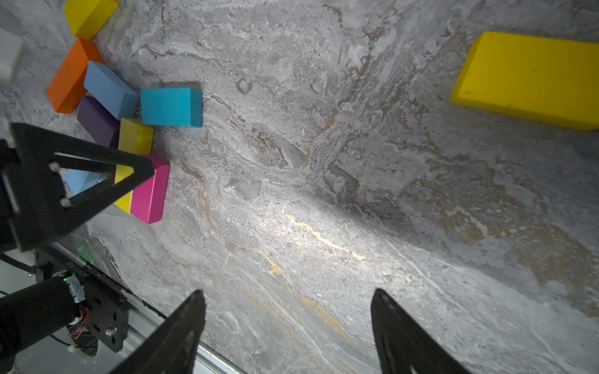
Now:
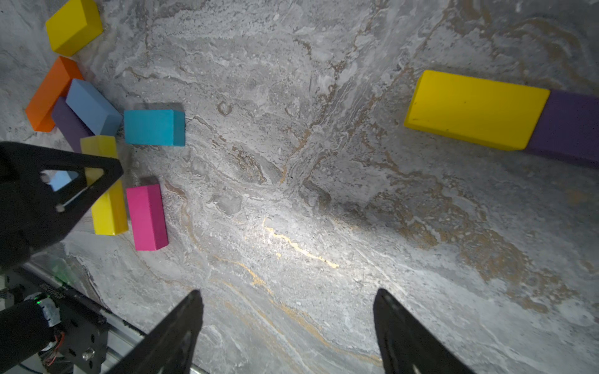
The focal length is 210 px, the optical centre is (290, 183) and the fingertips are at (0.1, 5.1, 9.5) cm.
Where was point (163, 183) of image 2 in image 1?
[180, 166]
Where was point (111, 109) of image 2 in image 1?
[127, 89]
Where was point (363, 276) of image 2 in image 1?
[393, 271]
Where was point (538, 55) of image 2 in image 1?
out of view
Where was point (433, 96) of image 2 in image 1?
[493, 64]
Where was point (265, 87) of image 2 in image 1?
[289, 61]
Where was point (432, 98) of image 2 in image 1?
[492, 65]
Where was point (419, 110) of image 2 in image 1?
[474, 82]
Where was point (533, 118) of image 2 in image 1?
out of view
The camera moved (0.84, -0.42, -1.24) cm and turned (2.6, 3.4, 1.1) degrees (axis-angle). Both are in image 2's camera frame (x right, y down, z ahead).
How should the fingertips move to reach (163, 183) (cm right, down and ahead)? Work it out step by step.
In image 1: (180, 166)
Lens distortion: small
With the camera's turn undone = (180, 166) rotated by (-2.6, -3.4, -1.1) degrees = (164, 177)
Parallax in y = 177 - 183 = -6 px, too small to triangulate
Depth by eye: about 21.1 cm
Right of the camera = (x - centre x) * depth / focal length = (163 - 290) * 21.1 / 210 = -12.8 cm
Down from the camera = (y - centre y) * depth / focal length = (183 - 183) * 21.1 / 210 = 0.0 cm
Offset = (right, down, depth) - fingertips = (-12.8, 0.0, 21.1) - (0.1, 5.1, 9.5) = (-12.9, -5.1, 11.6) cm
Is that point where the fingertips would close? no
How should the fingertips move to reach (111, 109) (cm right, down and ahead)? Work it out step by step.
In image 1: (127, 89)
Lens distortion: small, but non-square pixels can throw off triangulation
Depth by eye: about 21.4 cm
Right of the camera: about -18.3 cm
Down from the camera: about -7.0 cm
Offset = (right, down, depth) - fingertips = (-18.3, -7.0, 21.4) - (0.1, 5.1, 9.5) = (-18.4, -12.1, 11.9) cm
Is that point where the fingertips would close? no
